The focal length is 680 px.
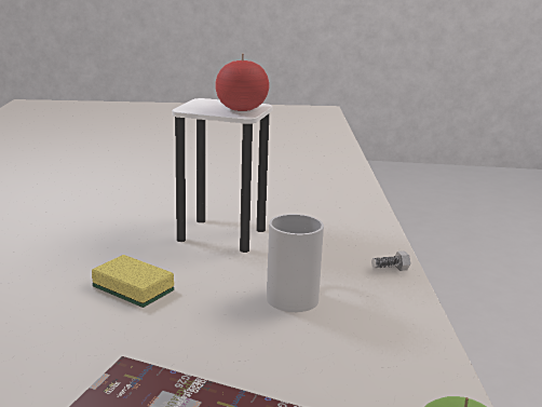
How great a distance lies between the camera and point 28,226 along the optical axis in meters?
1.11

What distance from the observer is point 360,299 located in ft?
3.03

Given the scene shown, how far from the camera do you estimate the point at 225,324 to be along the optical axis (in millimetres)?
847

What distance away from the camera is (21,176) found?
1.35 meters

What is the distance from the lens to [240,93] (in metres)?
0.97

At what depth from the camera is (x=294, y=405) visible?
0.69m

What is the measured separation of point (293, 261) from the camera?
85.9cm

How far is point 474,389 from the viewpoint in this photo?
2.455 feet

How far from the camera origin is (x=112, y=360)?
0.76 m
